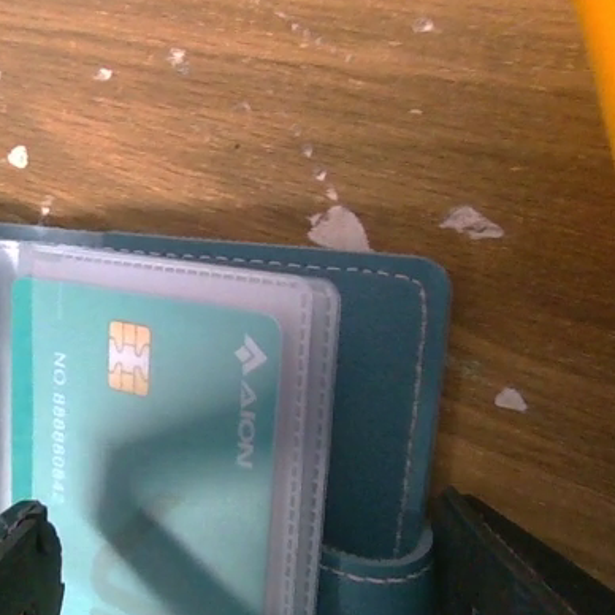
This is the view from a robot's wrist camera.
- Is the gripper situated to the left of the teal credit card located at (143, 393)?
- no
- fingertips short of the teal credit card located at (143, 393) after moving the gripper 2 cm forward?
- no
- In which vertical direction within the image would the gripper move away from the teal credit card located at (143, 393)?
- down
